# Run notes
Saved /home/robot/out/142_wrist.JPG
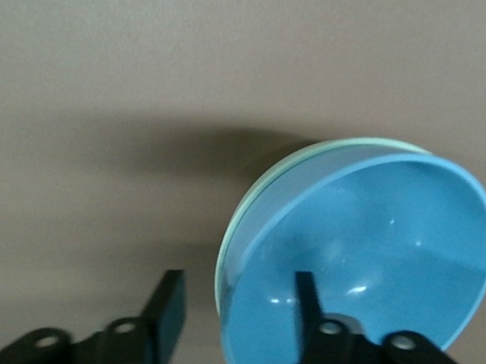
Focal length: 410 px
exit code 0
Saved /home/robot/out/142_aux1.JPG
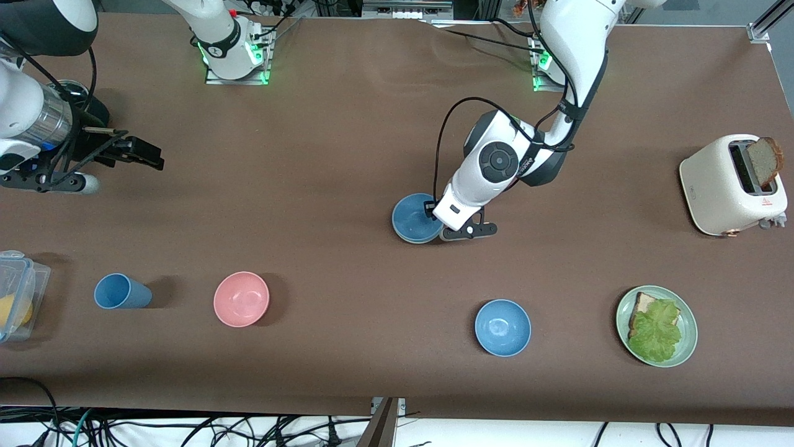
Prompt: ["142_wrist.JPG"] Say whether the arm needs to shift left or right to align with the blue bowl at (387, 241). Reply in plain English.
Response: Pretty sure it's right.

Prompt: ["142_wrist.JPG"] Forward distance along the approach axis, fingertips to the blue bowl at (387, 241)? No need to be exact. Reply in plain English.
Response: Around 58 millimetres to go.

